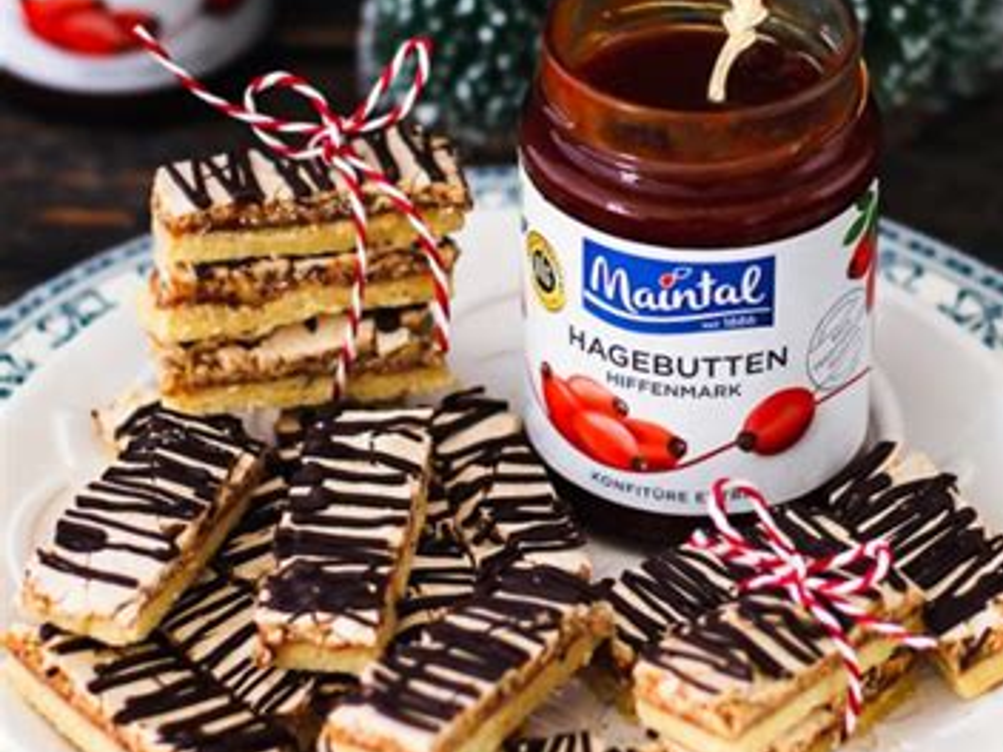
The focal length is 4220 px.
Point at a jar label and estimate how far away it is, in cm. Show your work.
Position in the image: (696, 357)
Opposite edges: (525, 357), (870, 357)
Size in pixels = 870 - 525 = 345 px
True size ≈ 6.9 cm
Distance from the camera = focal length × true size / size in pixels = 4220 × 6.9 / 345 = 84.4 cm
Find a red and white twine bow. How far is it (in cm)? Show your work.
Position in the image: (340, 160)
Opposite edges: (146, 27), (448, 346)
Size in pixels = √((448 - 146)² + (346 - 27)²) = 439 px
True size ≈ 9.1 cm
Distance from the camera = focal length × true size / size in pixels = 4220 × 9.1 / 439 = 87.5 cm
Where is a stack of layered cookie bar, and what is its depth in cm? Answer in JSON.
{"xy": [782, 659], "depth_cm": 79.3}
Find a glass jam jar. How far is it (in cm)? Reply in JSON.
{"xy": [693, 240], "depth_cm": 81.9}
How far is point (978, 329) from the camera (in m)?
0.931
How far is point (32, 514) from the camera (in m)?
0.864
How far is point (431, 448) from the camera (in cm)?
85.3
